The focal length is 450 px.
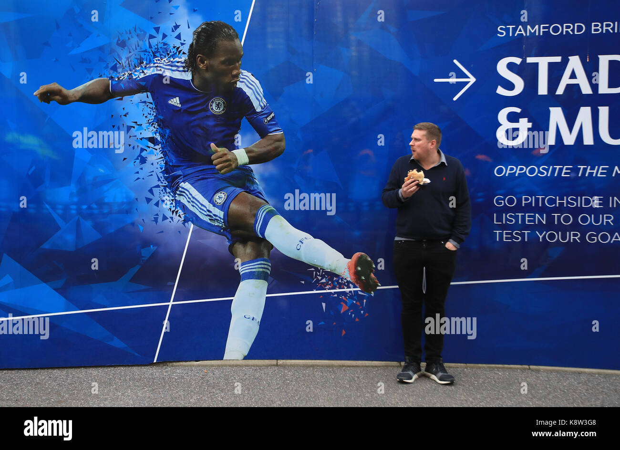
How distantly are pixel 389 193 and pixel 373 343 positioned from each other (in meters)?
1.34

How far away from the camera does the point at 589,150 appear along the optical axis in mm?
3760

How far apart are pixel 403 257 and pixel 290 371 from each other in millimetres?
1342

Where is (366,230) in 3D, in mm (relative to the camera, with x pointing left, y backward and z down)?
(-495, -3875, 46)

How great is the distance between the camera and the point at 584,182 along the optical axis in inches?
149

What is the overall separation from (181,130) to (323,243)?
1.55 meters

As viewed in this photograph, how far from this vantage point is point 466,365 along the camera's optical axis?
3.87 metres

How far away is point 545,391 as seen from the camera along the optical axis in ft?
11.1

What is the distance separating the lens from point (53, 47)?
3768 millimetres

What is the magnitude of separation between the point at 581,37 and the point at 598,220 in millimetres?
1533

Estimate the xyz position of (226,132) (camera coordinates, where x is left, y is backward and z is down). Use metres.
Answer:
(0.71, -3.82, -0.79)

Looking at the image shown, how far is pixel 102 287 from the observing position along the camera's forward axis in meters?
3.88

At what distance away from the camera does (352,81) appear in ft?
12.5

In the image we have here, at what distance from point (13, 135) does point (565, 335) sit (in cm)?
503

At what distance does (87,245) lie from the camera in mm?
3846

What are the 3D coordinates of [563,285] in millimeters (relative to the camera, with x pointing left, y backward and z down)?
(-2172, -3828, 516)

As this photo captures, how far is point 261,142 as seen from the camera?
12.6 feet

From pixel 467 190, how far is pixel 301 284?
5.21 ft
